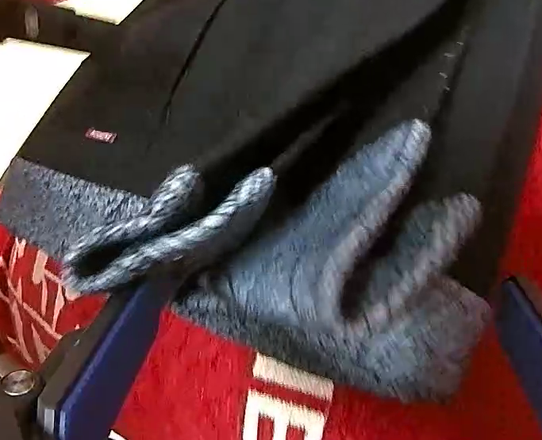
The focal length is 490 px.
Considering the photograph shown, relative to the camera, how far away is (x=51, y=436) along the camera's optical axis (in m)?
0.071

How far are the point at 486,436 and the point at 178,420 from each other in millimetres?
152

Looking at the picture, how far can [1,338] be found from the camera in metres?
0.442

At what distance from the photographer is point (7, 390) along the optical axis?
0.076 metres

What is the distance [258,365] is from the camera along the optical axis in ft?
0.686

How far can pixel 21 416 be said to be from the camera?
71mm

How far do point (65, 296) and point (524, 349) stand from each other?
295mm

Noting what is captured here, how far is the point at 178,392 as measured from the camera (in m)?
0.235

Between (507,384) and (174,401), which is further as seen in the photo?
(174,401)

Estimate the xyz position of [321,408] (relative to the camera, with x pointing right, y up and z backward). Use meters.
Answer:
(0.019, -0.077, -0.187)

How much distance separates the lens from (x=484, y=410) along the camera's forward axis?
0.150 m

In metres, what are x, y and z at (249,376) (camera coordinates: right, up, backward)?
(-0.011, -0.070, -0.211)

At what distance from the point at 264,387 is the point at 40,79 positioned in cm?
48.8

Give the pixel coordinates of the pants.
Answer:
(336, 24)

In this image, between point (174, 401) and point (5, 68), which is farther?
point (5, 68)

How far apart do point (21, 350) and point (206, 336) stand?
0.264 metres

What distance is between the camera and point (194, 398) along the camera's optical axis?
229mm
